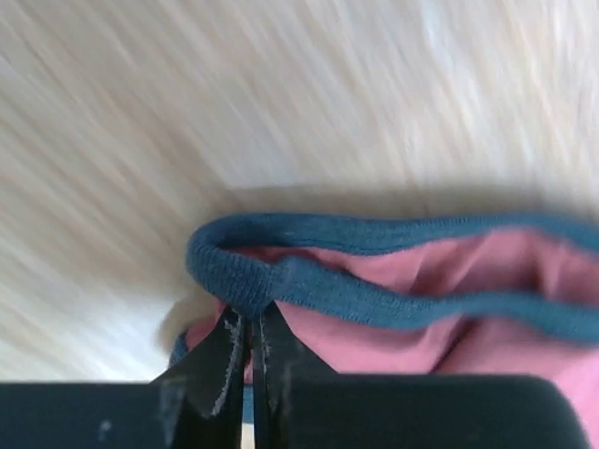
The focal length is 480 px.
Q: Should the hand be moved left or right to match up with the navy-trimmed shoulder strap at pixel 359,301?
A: right
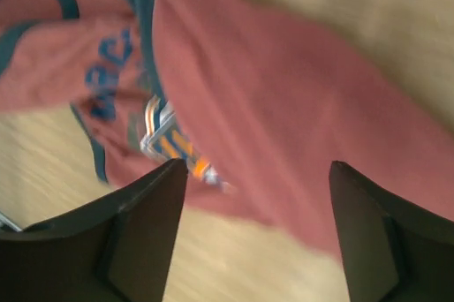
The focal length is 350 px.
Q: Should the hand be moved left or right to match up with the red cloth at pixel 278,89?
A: right
